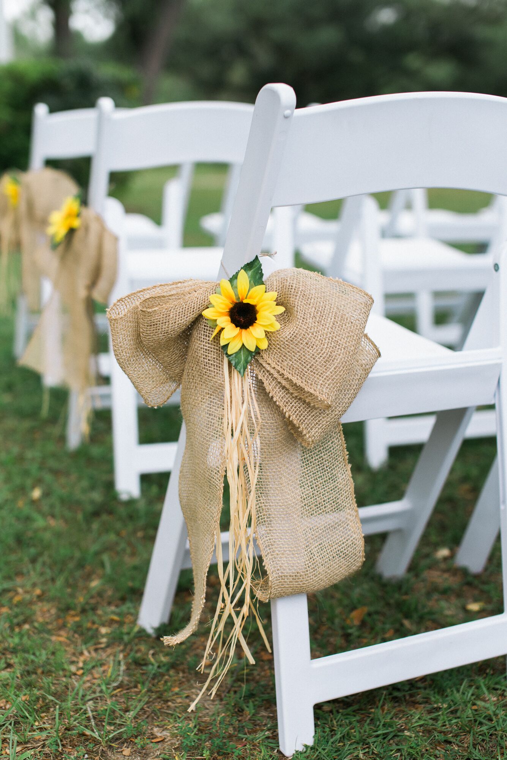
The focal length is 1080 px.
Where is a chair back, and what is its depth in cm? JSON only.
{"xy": [165, 139], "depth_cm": 214.2}
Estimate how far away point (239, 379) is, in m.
1.54
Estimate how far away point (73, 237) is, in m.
2.35
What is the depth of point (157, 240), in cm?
297.4
